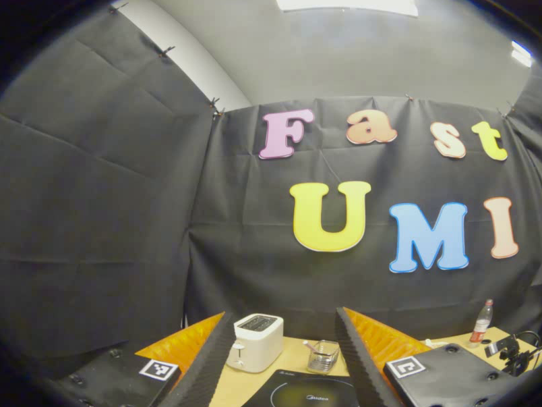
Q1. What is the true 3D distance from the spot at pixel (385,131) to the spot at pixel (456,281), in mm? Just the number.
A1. 963

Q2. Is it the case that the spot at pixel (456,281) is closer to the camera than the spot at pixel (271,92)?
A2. yes

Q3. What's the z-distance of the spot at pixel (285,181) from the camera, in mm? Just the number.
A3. 1123

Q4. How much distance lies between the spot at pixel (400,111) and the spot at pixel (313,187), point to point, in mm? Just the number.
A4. 812

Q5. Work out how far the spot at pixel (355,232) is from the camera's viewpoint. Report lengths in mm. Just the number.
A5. 913

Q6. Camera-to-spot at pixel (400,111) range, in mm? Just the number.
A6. 1045

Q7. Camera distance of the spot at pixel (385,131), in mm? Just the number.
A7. 1022

